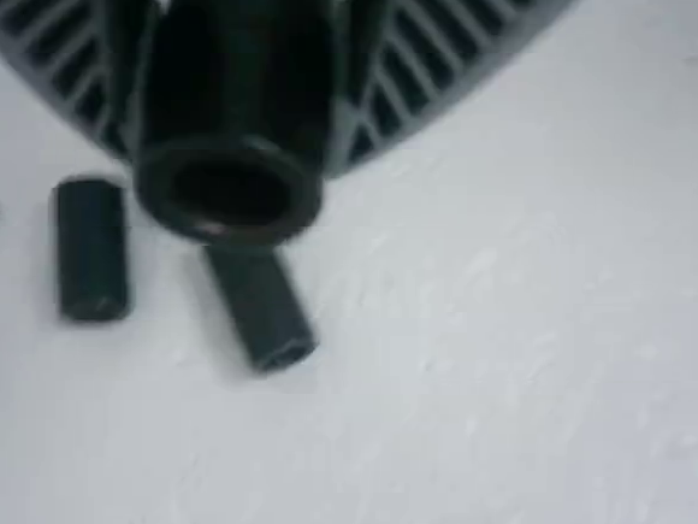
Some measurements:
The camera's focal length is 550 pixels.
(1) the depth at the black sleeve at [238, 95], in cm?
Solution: 7.9 centimetres
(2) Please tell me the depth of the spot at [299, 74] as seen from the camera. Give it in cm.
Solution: 8.4 centimetres
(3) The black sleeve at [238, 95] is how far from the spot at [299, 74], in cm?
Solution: 1.1 centimetres
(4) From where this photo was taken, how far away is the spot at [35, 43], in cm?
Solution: 7.4 centimetres
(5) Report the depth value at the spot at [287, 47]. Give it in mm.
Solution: 84 millimetres
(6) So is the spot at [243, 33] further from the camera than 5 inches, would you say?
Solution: No
